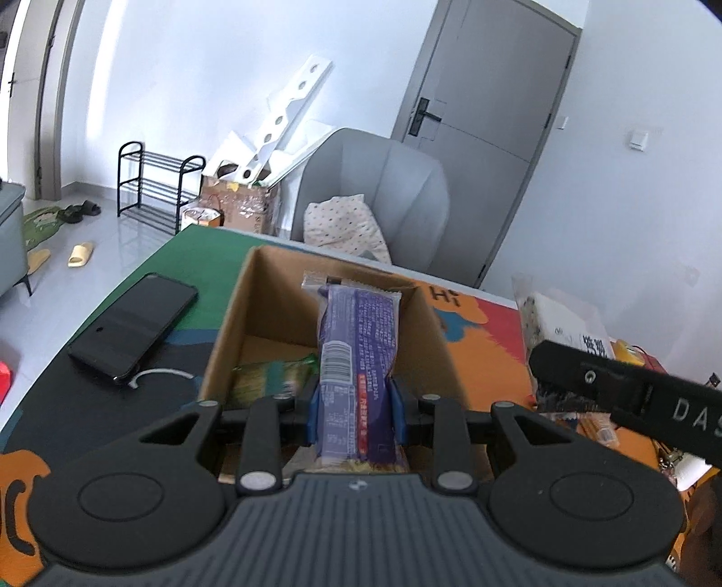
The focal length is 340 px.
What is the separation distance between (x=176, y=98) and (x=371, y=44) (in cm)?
120.8

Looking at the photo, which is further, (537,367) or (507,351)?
(507,351)

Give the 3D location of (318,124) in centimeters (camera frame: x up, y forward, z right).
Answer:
(97.4, 164.9, -20.8)

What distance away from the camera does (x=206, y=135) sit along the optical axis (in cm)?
170.5

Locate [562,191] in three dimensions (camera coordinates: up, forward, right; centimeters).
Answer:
(56.4, 140.5, 103.9)

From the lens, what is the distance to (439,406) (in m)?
0.097

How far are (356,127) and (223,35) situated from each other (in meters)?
1.018

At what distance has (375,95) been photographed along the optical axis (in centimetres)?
158.4

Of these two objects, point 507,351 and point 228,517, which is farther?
point 507,351

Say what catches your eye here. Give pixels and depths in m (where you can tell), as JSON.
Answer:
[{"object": "grey chair", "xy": [375, 194], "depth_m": 1.040}, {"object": "black phone", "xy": [133, 328], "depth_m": 0.268}, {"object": "green packet", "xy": [271, 377], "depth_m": 0.222}, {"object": "long purple snack pack", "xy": [357, 357], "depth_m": 0.144}, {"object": "open cardboard box", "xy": [235, 316]}]

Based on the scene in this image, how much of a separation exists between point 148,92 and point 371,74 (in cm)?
142.6

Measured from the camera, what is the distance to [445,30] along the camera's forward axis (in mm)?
1338

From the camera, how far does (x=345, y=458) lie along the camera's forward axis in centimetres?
11.0

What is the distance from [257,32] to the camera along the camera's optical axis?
137.4cm

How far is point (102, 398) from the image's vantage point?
0.690ft

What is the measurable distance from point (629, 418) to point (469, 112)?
76.80 inches

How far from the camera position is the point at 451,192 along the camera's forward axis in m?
1.859
